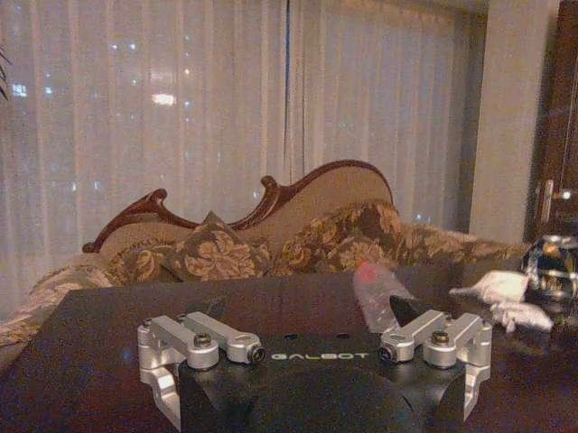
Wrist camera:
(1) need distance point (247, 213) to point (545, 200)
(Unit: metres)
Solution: 1.920 metres.
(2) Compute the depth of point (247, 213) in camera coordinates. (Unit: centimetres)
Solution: 258.7 centimetres.
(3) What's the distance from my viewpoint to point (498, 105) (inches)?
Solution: 97.0 inches.
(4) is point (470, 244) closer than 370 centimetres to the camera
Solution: Yes.
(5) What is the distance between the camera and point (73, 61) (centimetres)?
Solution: 210.2 centimetres.
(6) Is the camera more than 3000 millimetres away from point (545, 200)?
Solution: No.
